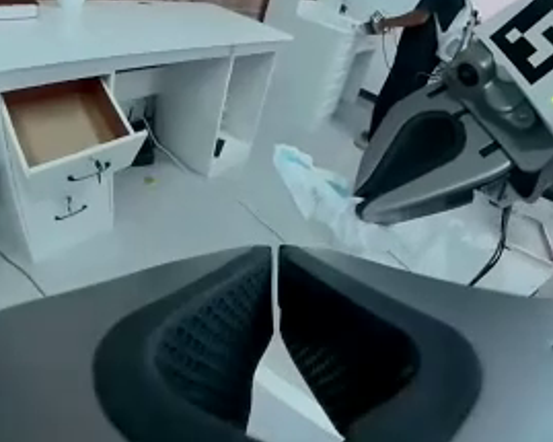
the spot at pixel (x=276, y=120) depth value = 2.38 metres
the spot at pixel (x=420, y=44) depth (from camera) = 1.71 metres
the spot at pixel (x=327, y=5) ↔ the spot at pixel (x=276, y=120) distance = 1.32 metres
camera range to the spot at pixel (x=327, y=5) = 2.43 metres
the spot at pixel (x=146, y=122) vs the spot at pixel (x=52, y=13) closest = the spot at pixel (x=52, y=13)
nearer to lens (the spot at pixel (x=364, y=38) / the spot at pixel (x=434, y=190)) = the spot at pixel (x=434, y=190)
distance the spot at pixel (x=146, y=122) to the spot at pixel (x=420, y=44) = 1.85 metres
